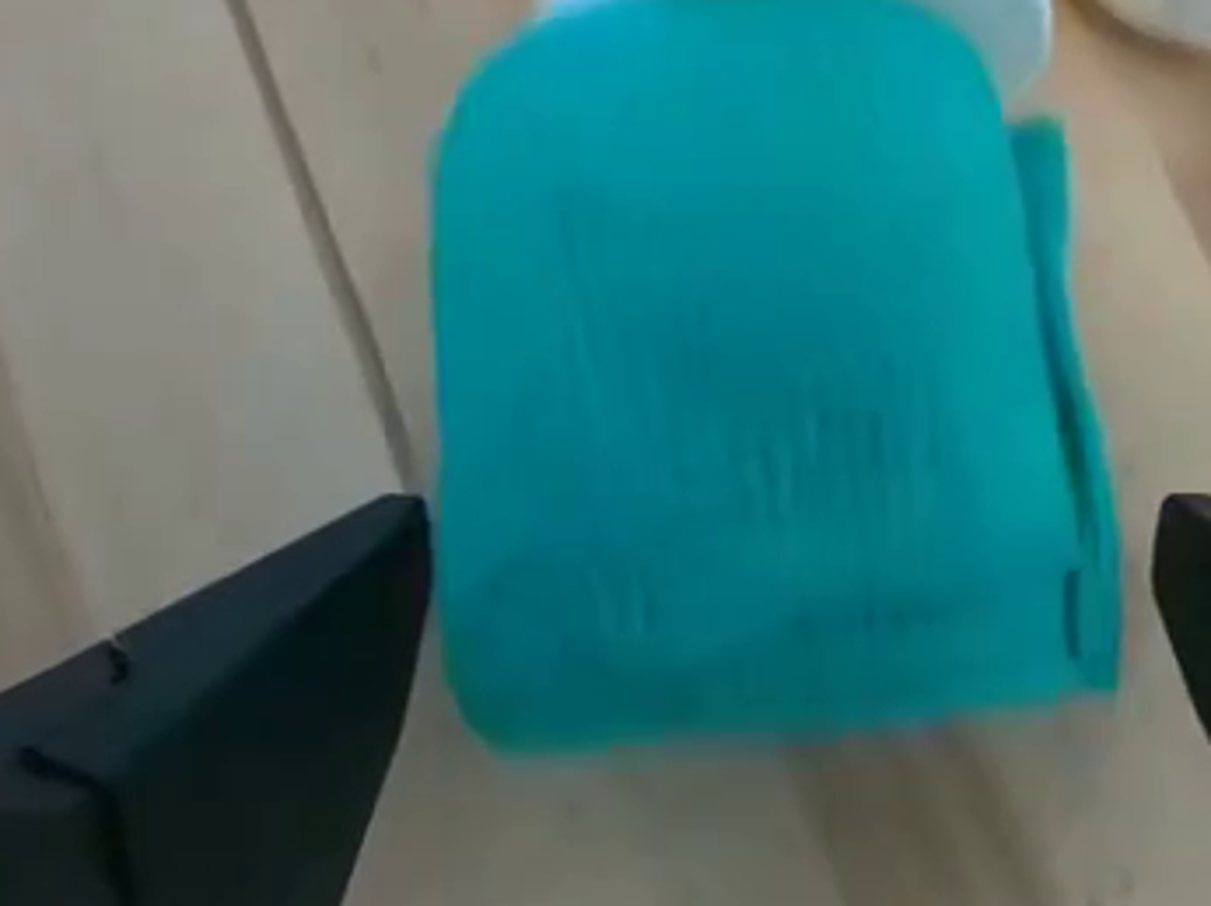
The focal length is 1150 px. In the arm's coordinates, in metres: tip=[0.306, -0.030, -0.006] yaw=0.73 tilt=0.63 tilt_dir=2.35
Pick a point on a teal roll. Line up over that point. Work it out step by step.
Teal roll: pixel (757, 421)
Going straight down, the gripper lands at: (825, 561)
Error right in the image ≈ -0.007 m
Error up in the image ≈ 0.007 m
Image right, in the arm's axes = (cos(yaw), sin(yaw)) = (cos(0.73), sin(0.73)) = (0.745, 0.667)
Image up, in the arm's axes = (-sin(yaw), cos(yaw)) = (-0.667, 0.745)
Move = error right × image right + error up × image up = -0.007 × (0.745, 0.667) + 0.007 × (-0.667, 0.745) = (-0.010, 0.001) m
Target = tip + move = (0.306, -0.030) + (-0.010, 0.001) = (0.296, -0.029) m
Distance to move = √((-0.010)² + 0.001²) = 0.010 m
Already lined up (within 0.02 m)? 0.010 < 0.02, so yes
